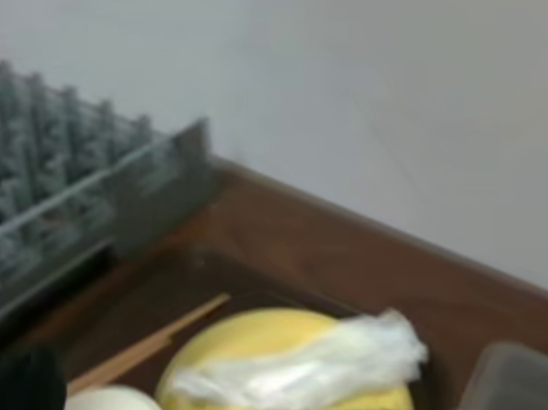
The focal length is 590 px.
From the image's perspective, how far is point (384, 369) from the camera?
45.0 cm

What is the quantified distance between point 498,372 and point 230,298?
10.04 inches

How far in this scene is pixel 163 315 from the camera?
1.741 feet

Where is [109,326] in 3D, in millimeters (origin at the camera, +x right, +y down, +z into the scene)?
(-136, 101, 517)

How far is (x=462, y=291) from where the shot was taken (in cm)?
58.1

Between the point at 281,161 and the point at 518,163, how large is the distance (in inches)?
10.87

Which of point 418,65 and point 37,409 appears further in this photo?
point 418,65

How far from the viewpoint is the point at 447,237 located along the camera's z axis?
626mm

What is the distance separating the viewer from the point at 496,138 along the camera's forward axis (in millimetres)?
547

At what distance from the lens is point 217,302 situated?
1.781ft

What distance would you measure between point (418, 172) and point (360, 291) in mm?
142

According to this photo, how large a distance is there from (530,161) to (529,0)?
5.92 inches

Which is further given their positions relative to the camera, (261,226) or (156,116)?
(156,116)

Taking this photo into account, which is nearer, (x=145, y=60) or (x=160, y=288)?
(x=160, y=288)

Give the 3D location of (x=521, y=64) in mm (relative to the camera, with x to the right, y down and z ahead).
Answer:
(224, -128, 503)

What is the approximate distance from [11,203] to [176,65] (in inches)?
9.57

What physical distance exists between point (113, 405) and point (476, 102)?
0.401m

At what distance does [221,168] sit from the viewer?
740 mm

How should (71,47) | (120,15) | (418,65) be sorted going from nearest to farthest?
1. (418,65)
2. (120,15)
3. (71,47)

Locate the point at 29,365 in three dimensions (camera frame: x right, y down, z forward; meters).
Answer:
(-0.036, 0.024, 0.093)

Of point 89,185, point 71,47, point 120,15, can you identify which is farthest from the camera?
point 71,47

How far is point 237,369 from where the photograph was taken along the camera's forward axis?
18.67 inches

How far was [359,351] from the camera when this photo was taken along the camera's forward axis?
1.521 ft
